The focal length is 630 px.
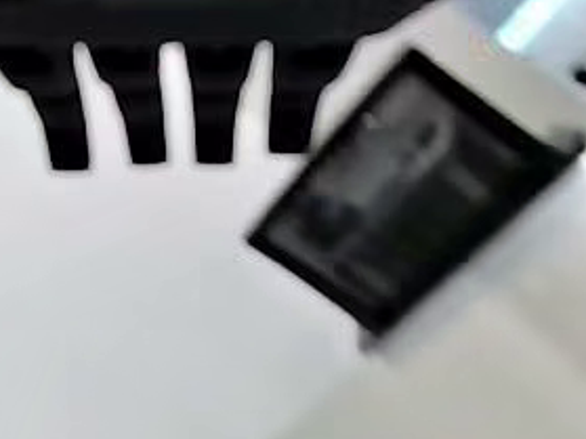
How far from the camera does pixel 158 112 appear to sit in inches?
5.12

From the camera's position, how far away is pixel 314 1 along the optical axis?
0.073m

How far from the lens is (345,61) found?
10.8 centimetres

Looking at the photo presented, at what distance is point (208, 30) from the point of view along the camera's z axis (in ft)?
0.250

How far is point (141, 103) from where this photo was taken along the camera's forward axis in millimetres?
125

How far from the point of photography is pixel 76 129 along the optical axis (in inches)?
5.11

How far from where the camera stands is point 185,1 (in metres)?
0.066

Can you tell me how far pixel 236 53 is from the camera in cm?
10.9

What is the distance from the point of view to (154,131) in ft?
0.440
